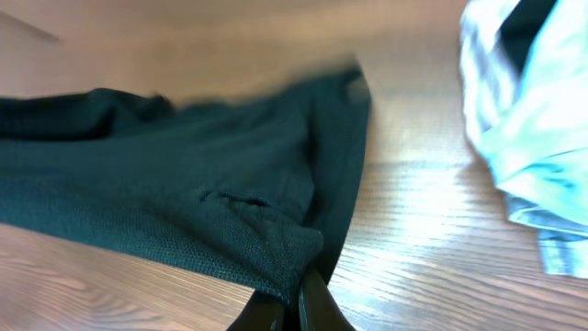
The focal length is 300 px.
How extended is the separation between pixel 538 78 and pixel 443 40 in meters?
0.18

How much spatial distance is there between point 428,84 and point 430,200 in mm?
153

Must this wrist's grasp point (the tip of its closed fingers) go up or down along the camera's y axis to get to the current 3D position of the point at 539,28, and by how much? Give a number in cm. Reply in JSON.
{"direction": "up", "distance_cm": 14.8}

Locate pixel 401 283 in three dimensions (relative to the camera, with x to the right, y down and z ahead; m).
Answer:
(0.128, 0.140, 0.347)

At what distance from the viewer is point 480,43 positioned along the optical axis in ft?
1.04

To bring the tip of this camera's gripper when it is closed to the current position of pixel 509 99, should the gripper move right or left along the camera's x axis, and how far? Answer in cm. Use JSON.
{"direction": "right", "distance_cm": 20.7}

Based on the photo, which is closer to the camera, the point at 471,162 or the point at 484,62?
the point at 484,62

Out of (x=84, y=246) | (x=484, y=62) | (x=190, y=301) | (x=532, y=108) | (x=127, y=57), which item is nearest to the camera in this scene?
(x=532, y=108)

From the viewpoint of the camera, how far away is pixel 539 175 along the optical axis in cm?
23.9

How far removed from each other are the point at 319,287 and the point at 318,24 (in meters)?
0.48

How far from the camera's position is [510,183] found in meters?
0.26

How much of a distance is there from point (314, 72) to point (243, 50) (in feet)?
0.50

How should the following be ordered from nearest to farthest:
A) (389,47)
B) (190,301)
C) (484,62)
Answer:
(484,62)
(389,47)
(190,301)

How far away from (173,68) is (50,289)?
1.632 feet

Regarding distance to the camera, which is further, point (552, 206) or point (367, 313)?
point (367, 313)

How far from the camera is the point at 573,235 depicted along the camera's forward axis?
0.903 ft

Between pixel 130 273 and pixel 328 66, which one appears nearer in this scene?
pixel 328 66

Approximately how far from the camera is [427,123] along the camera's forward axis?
377mm

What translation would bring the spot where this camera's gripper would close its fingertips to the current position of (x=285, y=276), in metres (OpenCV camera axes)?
(-0.001, -0.006, -0.017)

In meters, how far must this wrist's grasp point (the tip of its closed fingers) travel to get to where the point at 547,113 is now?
0.24

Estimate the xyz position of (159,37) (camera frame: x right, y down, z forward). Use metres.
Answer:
(-0.283, -0.272, 0.634)

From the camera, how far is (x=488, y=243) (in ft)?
1.06

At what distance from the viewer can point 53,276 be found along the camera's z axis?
587 millimetres

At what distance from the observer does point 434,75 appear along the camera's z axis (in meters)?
0.39

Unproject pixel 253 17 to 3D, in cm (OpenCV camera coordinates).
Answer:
(-7.0, -26.8, 54.0)

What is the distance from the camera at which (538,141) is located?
223 millimetres
